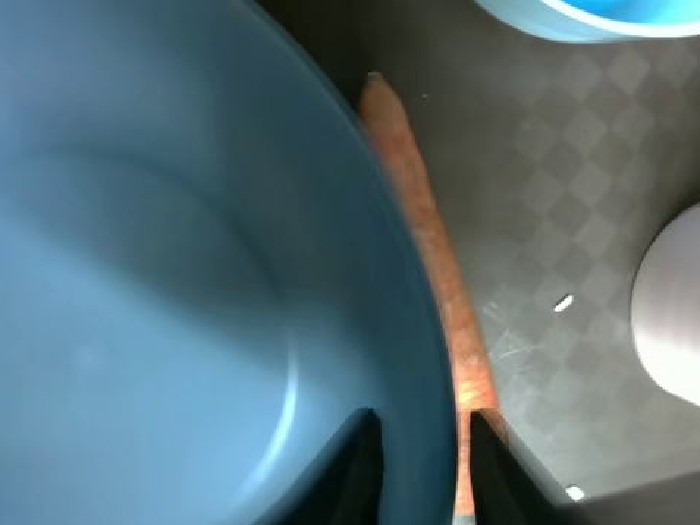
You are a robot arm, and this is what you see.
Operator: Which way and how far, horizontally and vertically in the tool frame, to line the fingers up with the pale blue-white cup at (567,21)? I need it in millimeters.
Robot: Right by 37 mm / up by 75 mm
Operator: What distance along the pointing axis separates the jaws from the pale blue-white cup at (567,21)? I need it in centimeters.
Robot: Approximately 6.0 cm
